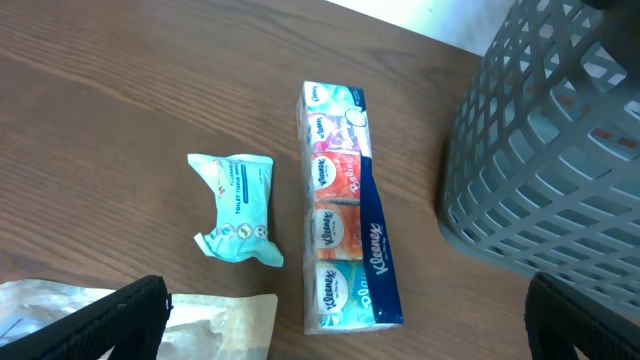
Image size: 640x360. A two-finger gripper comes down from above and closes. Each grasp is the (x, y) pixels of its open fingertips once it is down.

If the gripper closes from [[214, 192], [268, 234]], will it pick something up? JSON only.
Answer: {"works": false, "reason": "too_narrow"}

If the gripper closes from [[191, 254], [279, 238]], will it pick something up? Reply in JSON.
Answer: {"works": true}

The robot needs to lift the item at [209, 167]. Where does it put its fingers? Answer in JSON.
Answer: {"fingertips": [[202, 209], [280, 205]]}

